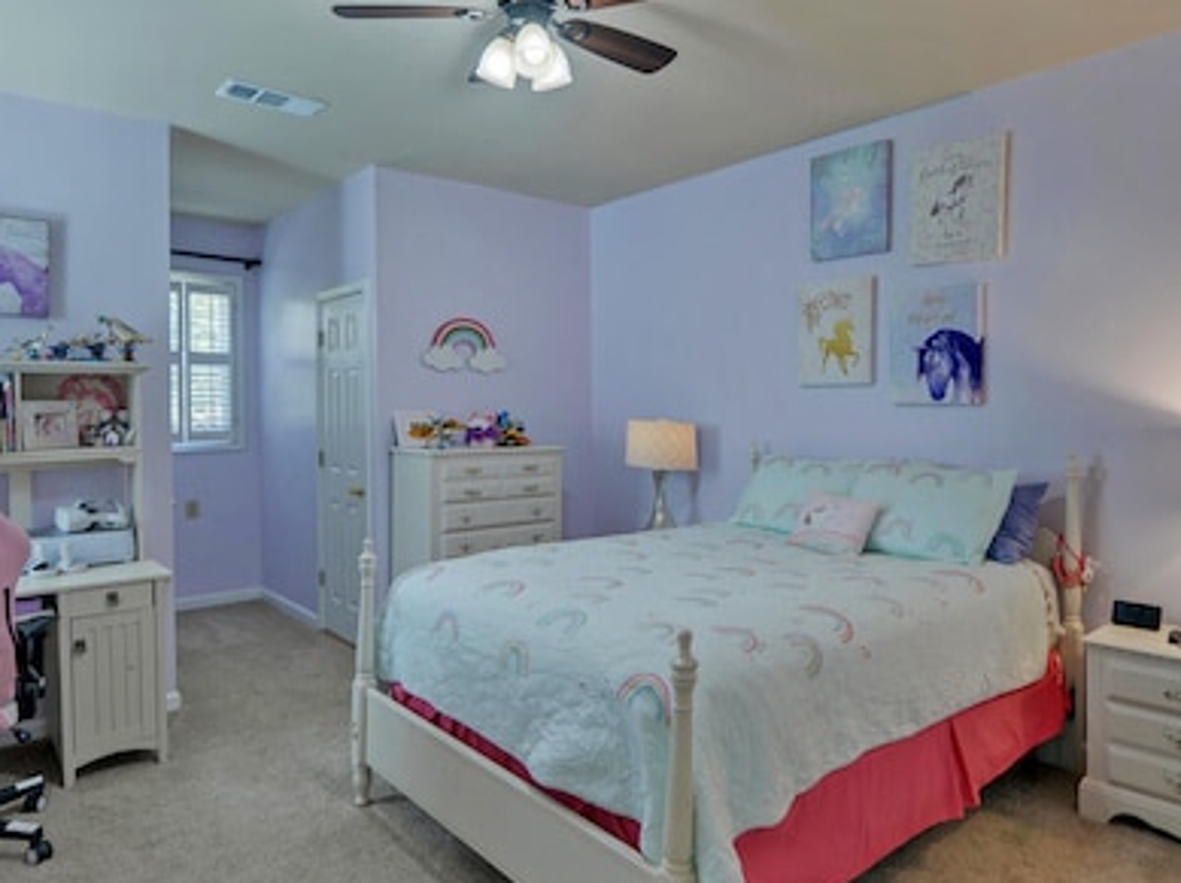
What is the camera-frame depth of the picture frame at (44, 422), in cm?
330.3
